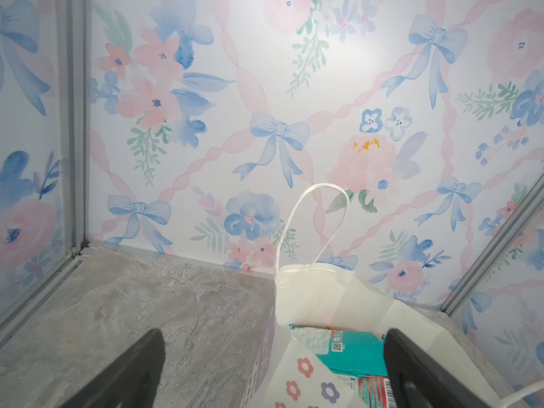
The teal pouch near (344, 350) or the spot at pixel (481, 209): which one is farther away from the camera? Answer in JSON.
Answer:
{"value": "spot at pixel (481, 209)"}
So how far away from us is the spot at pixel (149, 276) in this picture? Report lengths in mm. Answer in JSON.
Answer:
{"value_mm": 524}
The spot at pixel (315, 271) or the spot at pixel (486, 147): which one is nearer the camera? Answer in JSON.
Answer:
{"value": "spot at pixel (315, 271)"}
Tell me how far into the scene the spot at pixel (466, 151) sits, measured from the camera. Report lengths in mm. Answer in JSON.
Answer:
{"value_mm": 613}
